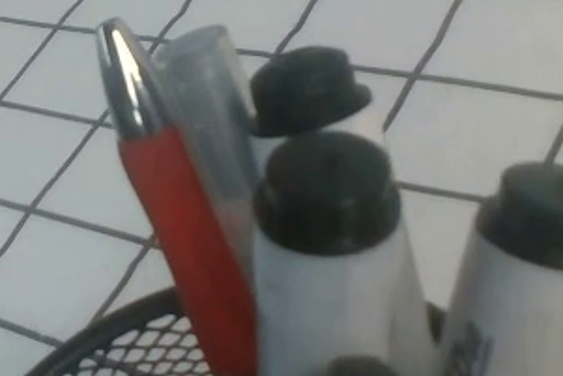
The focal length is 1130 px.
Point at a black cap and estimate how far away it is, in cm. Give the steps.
Location: (305, 90)
Opposite edges: (252, 100), (353, 80)
Span in pixels = √((353 - 252)² + (100 - 80)²) = 103 px
True span ≈ 1.3 cm
Depth = focal length · true span / span in pixels = 1130 · 1.3 / 103 = 14.3 cm
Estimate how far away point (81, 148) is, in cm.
37.5
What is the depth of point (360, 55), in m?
0.35
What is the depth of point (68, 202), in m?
0.36
